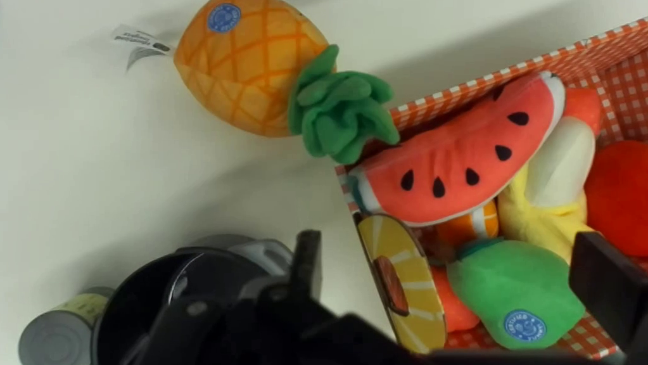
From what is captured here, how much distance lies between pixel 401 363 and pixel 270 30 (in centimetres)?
20.9

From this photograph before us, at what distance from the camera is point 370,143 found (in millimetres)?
276

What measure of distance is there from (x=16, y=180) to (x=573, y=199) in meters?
0.379

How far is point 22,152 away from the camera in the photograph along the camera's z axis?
0.336 meters

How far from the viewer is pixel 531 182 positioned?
0.968 feet

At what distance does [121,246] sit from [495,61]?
31.0 centimetres

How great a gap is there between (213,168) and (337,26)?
0.457 ft

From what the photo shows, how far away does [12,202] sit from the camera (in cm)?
33.6

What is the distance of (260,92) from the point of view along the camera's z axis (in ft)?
0.827

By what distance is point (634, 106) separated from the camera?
1.137 ft

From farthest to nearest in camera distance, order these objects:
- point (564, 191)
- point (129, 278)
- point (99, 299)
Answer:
point (99, 299)
point (564, 191)
point (129, 278)

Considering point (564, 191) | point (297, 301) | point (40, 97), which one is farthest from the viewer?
point (40, 97)

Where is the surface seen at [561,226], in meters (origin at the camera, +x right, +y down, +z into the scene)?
(0.159, 0.029, 0.300)

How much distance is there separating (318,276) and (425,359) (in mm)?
61

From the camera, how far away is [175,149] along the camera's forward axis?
1.119 ft

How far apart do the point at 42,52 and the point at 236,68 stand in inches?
6.75

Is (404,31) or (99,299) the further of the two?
(404,31)

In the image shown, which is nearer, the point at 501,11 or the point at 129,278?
the point at 129,278

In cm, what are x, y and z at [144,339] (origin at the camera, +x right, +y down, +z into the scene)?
(-10.6, 9.3, 28.4)

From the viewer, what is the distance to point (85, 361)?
0.917 ft

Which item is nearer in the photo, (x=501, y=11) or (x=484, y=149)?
(x=484, y=149)

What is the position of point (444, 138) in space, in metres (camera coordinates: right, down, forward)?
(0.069, -0.025, 0.261)

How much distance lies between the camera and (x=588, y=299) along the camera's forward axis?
0.142 meters
